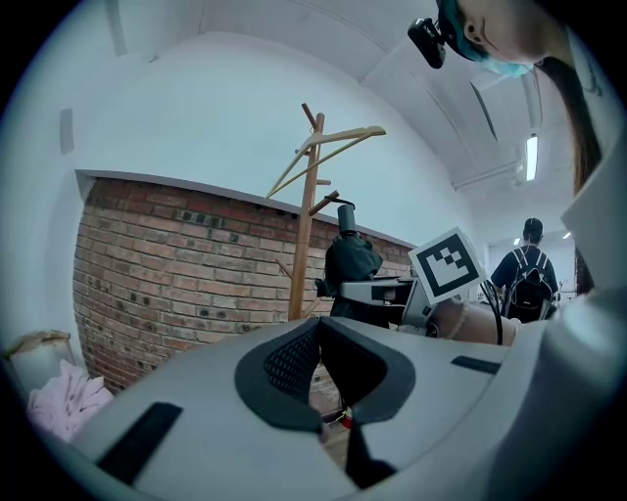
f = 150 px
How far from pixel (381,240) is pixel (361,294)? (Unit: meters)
Around 0.954 meters, point to point.
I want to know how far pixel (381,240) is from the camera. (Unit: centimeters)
104.8 centimeters or so.
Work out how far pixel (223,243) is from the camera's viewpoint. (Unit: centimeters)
I'd say 60.3 centimeters.
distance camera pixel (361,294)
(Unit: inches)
About 8.1 inches.
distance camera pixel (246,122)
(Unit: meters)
Somewhere near 0.543 meters.
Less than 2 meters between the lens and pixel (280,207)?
yes
